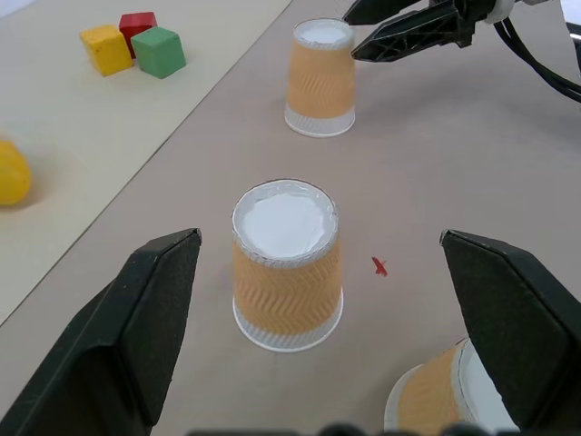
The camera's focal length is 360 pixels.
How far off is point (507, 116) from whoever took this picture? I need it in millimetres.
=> 368mm
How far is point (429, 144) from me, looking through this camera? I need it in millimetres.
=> 339mm
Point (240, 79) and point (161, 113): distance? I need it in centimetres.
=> 10.3cm
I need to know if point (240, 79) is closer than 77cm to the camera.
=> yes
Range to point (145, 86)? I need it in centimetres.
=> 41.8cm
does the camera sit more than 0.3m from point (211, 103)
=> yes
